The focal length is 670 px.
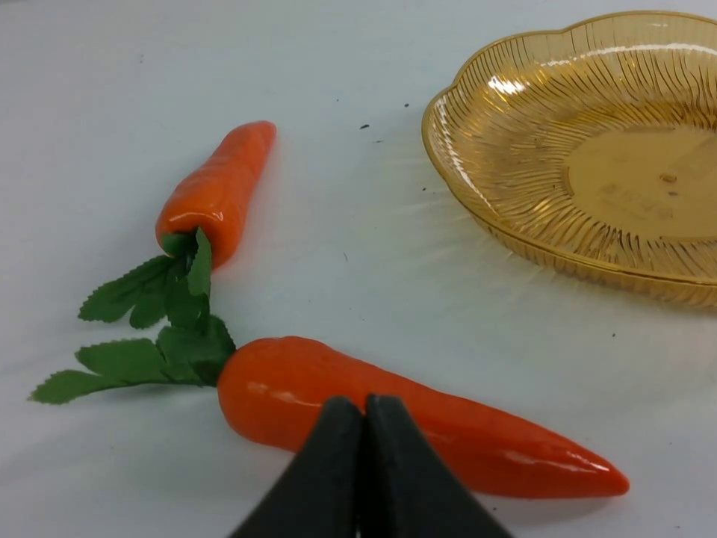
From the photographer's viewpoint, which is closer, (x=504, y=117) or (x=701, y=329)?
(x=701, y=329)

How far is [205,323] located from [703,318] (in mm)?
217

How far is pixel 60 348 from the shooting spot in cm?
30.6

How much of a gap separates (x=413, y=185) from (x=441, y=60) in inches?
6.20

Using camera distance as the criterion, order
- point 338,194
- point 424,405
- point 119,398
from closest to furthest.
point 424,405
point 119,398
point 338,194

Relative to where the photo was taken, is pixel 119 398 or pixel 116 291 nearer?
pixel 119 398

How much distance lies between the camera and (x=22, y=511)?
24.6cm

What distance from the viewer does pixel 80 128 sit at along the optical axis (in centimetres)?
45.4

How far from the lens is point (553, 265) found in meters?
0.296

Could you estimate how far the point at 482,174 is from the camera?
0.365 m

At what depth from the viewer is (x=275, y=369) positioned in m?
0.242

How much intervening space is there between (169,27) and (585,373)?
460 mm

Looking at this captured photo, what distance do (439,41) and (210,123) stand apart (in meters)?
0.192

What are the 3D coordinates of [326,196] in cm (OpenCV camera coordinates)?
(-1.8, -4.1, 37.9)

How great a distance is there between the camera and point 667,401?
26.3cm

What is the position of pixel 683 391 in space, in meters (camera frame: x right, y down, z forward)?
(0.127, 0.048, 0.267)

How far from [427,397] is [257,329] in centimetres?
10.0

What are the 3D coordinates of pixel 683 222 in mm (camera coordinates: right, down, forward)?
(159, -23, 335)

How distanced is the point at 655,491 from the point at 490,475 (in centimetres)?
6.3

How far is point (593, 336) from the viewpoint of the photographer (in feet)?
0.953

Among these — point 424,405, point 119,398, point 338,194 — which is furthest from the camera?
point 338,194

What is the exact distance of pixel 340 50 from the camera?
0.519 metres

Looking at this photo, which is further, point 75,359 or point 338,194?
point 338,194
